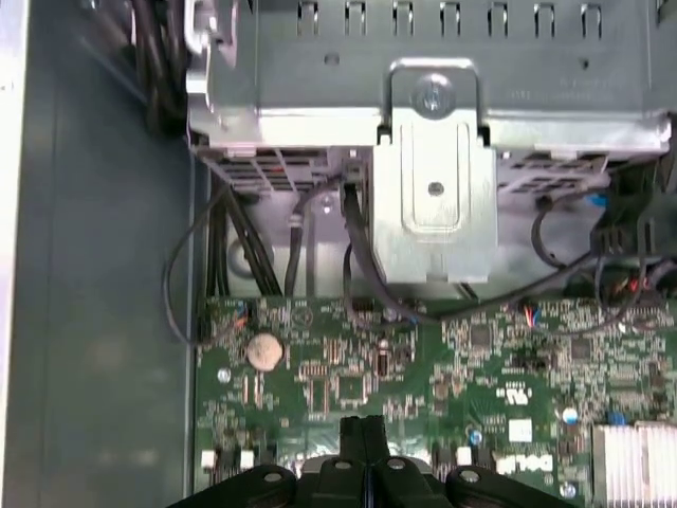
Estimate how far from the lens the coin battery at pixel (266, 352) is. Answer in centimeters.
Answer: about 23.5 centimeters
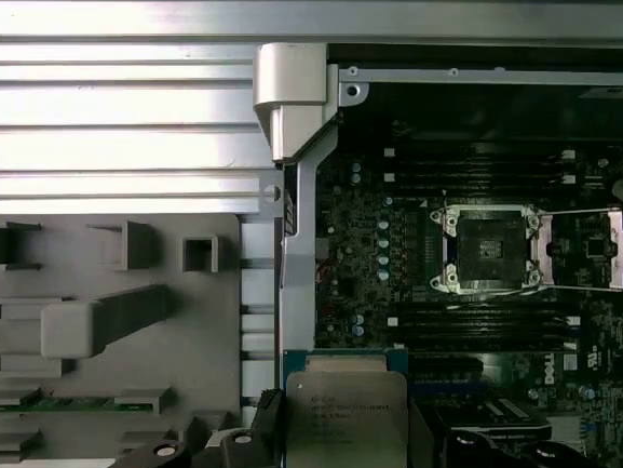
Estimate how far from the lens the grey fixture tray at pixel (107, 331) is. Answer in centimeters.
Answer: about 25.1 centimeters
